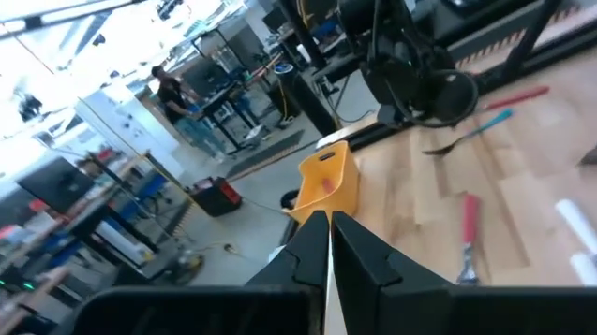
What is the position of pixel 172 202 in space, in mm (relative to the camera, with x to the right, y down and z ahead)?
(-1965, 551, 4752)

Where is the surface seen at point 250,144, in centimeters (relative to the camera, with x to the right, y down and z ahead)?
(-75.2, -36.0, 480.4)

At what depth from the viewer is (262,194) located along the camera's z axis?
3235mm

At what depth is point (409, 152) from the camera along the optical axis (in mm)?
658

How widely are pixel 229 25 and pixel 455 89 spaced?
5.50 m

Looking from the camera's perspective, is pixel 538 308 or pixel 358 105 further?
pixel 358 105

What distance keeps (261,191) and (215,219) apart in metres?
0.66

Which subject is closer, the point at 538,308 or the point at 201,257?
the point at 538,308

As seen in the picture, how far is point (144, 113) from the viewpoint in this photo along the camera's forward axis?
4980 millimetres

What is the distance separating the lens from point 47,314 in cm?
216.1

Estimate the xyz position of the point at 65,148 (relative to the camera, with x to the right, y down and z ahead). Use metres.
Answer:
(-3.329, -0.273, 4.321)

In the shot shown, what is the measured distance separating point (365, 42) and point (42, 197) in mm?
3010

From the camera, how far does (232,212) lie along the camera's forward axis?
3321mm

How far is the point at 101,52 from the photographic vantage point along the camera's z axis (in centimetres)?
451.2

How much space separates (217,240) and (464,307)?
3.15 meters

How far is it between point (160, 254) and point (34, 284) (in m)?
1.18

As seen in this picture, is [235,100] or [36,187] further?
[235,100]

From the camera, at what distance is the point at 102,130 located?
4551 millimetres

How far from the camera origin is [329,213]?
58.6 centimetres

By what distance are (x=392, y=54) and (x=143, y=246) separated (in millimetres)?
3666

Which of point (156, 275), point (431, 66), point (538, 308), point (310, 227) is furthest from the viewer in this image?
point (156, 275)

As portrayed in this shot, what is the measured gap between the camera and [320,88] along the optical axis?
124.5 centimetres

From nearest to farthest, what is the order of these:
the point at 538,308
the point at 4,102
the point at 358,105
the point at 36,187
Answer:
the point at 538,308 → the point at 36,187 → the point at 358,105 → the point at 4,102
